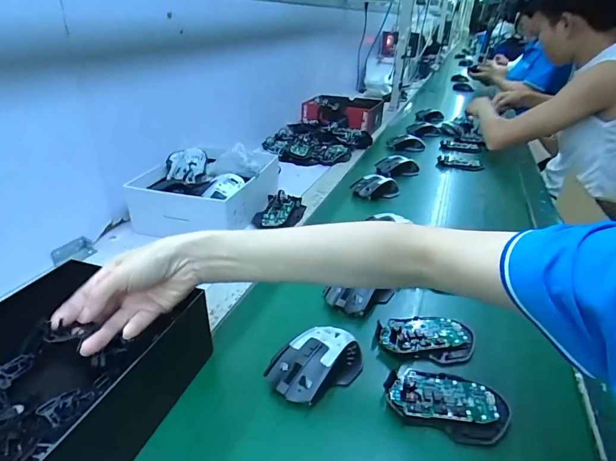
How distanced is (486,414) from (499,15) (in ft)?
8.79

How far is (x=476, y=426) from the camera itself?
1.187ft

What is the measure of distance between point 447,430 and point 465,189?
2.008ft

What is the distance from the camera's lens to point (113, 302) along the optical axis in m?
0.37

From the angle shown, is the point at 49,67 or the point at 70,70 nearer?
the point at 49,67

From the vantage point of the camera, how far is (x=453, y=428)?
36.2 cm

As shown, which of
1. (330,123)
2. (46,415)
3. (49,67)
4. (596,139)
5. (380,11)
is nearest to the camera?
(46,415)

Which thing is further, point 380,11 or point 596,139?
point 380,11

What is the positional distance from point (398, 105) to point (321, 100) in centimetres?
44.5

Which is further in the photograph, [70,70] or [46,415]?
[70,70]

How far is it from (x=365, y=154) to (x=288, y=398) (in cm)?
78.3

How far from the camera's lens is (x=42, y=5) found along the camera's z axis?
20.02 inches

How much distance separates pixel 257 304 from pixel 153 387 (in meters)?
0.16

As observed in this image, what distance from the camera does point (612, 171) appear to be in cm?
98.8

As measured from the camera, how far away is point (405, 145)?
43.16 inches

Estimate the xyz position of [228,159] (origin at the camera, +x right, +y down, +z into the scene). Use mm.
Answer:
(-151, -135, 740)

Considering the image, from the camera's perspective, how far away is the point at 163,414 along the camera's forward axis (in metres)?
0.40

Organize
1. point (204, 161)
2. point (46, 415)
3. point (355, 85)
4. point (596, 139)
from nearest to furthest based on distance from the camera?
point (46, 415) < point (204, 161) < point (596, 139) < point (355, 85)

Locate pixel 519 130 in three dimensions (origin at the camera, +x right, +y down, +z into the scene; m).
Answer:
(0.533, -0.252, 0.979)

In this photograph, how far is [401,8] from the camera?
197.1 cm

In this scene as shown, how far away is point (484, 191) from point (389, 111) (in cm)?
86.7

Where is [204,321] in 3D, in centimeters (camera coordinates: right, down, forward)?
(-11.1, 9.7, 41.5)

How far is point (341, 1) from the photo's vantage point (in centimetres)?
144.3
